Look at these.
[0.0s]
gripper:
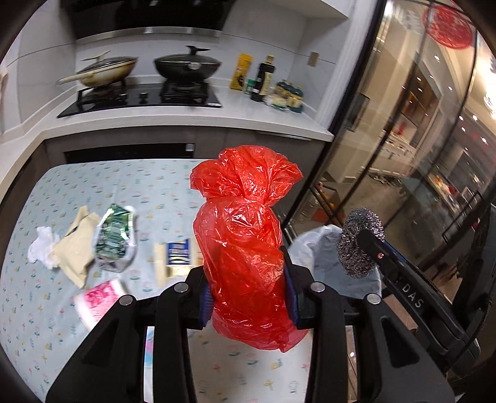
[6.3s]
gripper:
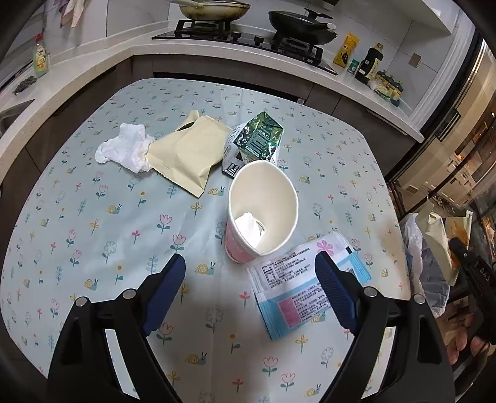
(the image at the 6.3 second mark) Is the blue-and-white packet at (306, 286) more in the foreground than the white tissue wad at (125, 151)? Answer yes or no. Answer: yes
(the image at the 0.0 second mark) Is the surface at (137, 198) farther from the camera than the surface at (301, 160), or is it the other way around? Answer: the surface at (301, 160)
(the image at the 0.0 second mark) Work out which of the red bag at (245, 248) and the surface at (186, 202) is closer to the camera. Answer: the red bag at (245, 248)
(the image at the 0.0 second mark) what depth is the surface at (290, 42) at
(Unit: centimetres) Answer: 90.8 centimetres
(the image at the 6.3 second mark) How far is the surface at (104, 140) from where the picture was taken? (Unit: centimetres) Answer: 25.2 centimetres
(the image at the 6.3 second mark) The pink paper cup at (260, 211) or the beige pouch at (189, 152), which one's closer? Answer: the pink paper cup
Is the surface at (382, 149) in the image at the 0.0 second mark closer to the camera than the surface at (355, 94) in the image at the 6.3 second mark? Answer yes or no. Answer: no
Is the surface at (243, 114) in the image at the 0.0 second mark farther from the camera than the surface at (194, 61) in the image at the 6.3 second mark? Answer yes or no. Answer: yes
